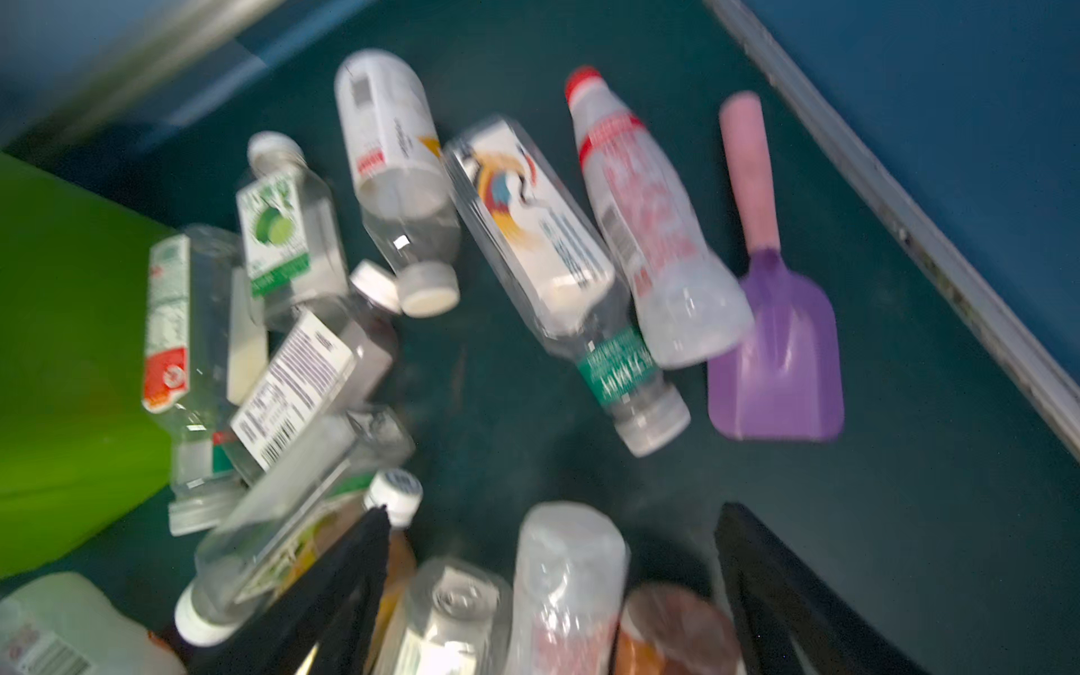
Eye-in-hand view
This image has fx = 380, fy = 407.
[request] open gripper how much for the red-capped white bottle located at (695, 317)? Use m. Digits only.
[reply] 0.052
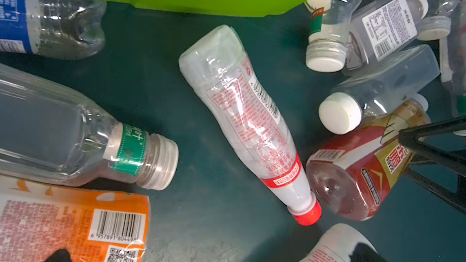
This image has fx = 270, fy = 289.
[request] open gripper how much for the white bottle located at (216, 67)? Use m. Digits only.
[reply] 0.049
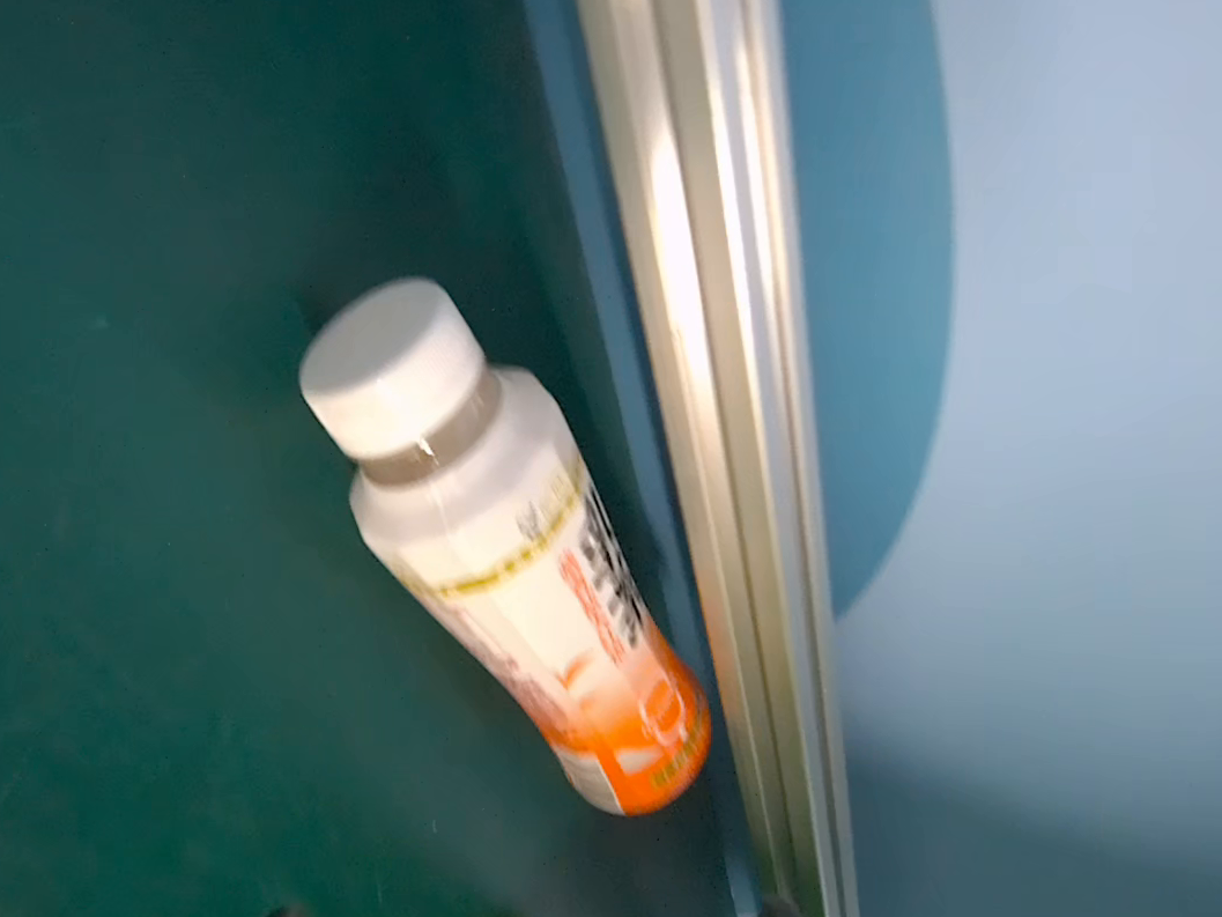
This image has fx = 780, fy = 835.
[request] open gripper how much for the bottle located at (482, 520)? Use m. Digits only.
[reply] 0.052
